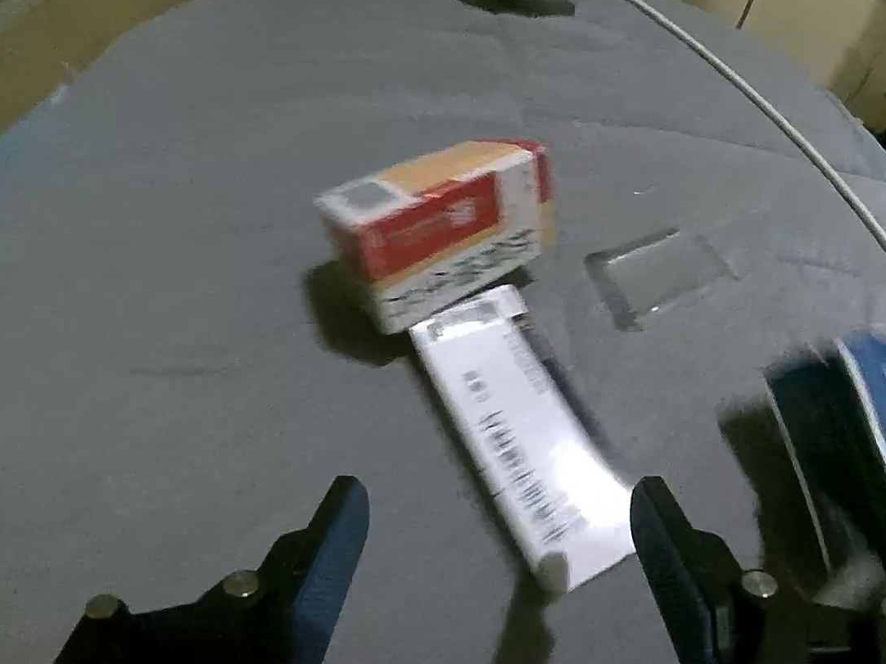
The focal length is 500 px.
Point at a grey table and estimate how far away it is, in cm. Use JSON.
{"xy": [128, 286], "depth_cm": 19.7}
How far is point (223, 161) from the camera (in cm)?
24.4
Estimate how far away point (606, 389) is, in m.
0.207
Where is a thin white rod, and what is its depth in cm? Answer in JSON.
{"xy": [782, 123], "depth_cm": 35.7}
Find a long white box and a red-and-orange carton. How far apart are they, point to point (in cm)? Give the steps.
Long white box: at (522, 441), depth ≈ 17.3 cm
Red-and-orange carton: at (438, 219), depth ≈ 16.8 cm
Offset in the image plane ≈ 8.2 cm
Depth offset = 17.3 - 16.8 = 0.5 cm
Total distance = √(offset in the image plane² + depth offset²) = √(8.2² + 0.5²) = 8.2 cm
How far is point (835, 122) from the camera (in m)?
0.396
